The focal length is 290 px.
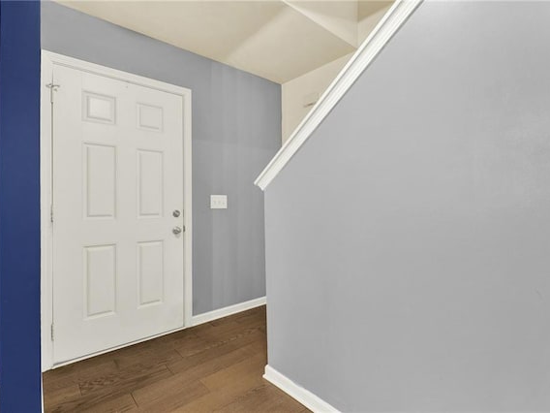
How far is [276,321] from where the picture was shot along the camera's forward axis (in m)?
1.71

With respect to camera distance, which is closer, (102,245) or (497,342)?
(497,342)

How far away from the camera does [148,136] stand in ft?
7.73

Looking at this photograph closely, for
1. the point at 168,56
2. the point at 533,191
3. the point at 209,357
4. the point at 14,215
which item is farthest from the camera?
the point at 168,56

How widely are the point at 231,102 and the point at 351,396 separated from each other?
2587mm

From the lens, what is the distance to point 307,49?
104 inches

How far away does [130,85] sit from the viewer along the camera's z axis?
2.26 metres

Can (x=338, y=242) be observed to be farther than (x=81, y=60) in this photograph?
No

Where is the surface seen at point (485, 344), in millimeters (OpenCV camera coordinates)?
(671, 439, 925)

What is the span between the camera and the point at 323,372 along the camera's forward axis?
1.43 meters

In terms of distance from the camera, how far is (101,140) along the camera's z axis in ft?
6.98

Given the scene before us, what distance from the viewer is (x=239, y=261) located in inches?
117

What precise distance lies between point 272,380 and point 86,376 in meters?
1.18

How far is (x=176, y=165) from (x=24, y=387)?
6.57 feet

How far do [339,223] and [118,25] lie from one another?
2.26 metres

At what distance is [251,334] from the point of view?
2.38 metres

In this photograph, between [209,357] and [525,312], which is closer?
[525,312]

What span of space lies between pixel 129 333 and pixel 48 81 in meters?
1.87

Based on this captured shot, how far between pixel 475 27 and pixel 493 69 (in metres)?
0.15

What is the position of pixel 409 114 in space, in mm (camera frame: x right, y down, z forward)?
(500, -341, 1082)

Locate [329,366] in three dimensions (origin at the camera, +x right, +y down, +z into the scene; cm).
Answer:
(27, 78, 141)

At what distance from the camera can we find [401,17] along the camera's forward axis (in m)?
1.06

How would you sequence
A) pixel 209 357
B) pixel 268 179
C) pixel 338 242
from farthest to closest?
pixel 209 357
pixel 268 179
pixel 338 242
